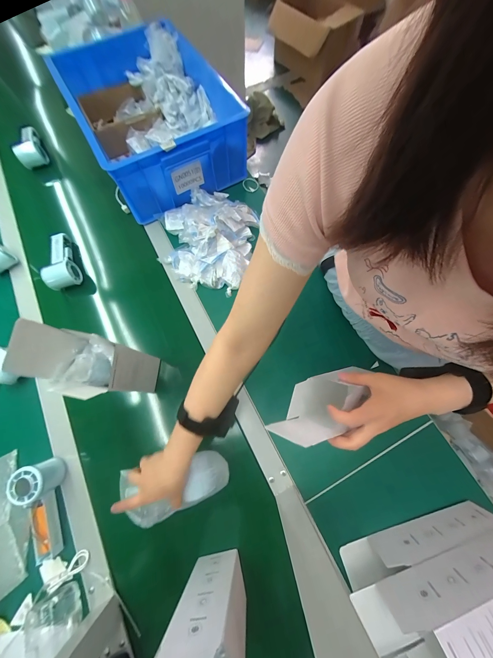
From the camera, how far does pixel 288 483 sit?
42.8 centimetres

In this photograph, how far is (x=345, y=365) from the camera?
0.506 metres

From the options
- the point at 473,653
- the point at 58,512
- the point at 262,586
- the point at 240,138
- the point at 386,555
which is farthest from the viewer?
the point at 262,586

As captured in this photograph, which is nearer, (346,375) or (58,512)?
(346,375)

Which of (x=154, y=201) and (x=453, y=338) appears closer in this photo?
(x=453, y=338)

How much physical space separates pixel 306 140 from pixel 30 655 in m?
0.694

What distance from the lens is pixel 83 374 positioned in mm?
341

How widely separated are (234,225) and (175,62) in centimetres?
52.3

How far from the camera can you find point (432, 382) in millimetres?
296

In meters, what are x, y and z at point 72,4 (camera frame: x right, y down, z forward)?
(-0.491, -0.913, 0.654)

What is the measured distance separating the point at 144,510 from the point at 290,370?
370mm

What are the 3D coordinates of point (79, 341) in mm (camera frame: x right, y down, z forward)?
(-265, 20, 368)

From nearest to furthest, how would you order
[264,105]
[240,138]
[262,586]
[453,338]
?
[453,338] → [240,138] → [262,586] → [264,105]

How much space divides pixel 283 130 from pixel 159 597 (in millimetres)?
2786

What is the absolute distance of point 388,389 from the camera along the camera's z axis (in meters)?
0.299

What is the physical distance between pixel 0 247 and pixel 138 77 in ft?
1.942

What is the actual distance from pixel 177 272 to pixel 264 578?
3.003 feet

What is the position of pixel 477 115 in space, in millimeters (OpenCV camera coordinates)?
(120, -111, 120)

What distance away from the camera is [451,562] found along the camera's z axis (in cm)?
32.1

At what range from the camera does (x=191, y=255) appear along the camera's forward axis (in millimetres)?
562

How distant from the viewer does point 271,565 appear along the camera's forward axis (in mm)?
711

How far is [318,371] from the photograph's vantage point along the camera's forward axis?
1.698ft
